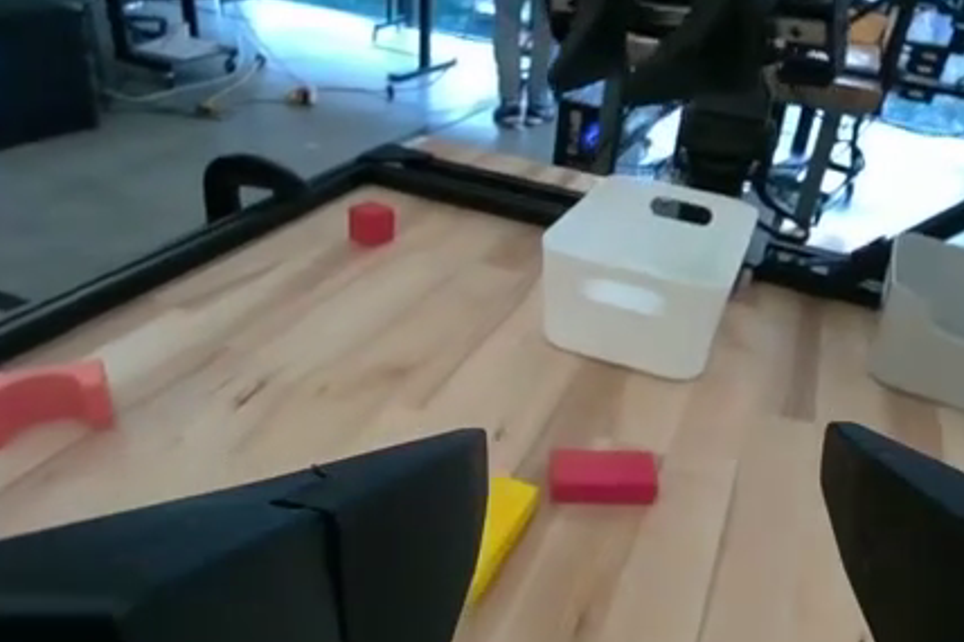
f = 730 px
If the camera were rotated 180 degrees about its viewing axis, would the orange block located at (19,399) appear to the left of the gripper? -> no
If x runs from the photo's left edge rightward, is the orange block located at (19,399)'s x minus the red cube located at (604,478)'s x negative? -> yes
